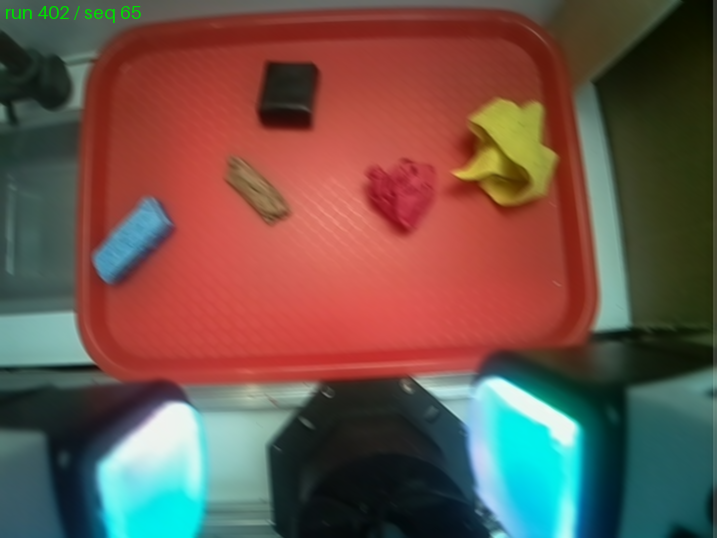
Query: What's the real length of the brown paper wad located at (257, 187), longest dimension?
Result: 65 millimetres.
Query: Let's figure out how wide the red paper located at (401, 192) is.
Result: 50 millimetres.
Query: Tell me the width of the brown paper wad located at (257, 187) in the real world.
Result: 24 millimetres.
